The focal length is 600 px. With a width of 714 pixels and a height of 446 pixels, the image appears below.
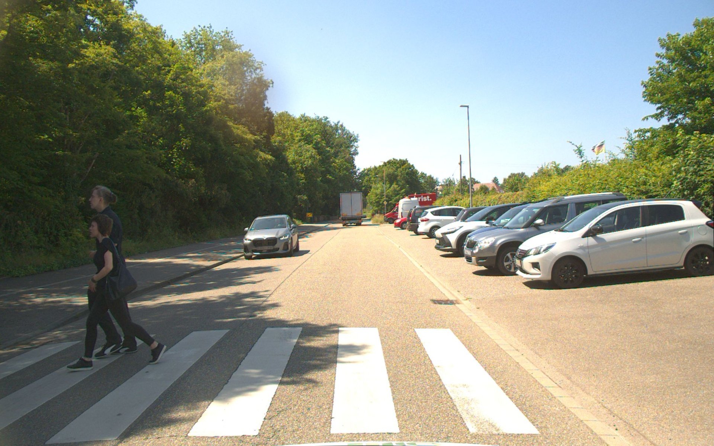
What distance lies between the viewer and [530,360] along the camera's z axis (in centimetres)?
647

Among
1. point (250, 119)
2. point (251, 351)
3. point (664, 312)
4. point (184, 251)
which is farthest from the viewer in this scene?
point (250, 119)

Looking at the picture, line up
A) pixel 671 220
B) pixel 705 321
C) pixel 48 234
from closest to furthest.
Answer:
pixel 705 321, pixel 671 220, pixel 48 234

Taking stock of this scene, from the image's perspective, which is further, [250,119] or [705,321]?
[250,119]

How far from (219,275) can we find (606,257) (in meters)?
10.4

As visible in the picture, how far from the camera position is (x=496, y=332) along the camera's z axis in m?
8.01

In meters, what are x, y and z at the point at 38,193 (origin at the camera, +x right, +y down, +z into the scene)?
(-10.79, -0.82, 19.99)

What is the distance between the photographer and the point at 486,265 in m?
15.6

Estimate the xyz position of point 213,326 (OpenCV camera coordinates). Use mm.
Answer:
(-2135, 1465, 8587)

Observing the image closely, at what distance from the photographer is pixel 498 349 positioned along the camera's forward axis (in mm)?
6893

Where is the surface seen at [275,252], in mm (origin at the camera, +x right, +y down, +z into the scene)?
(-3270, 1177, 22381)

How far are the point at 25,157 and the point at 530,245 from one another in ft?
59.1

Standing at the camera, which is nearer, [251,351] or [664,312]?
[251,351]

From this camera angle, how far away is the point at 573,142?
25782 mm

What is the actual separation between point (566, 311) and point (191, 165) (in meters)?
35.9

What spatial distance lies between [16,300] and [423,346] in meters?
8.77

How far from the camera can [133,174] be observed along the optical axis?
95.0ft

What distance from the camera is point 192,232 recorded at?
3869cm

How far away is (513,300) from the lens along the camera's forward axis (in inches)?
407

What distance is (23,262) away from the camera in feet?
55.4

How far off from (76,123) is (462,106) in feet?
86.6

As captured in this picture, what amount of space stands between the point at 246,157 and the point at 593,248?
4185cm

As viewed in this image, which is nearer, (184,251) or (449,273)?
(449,273)
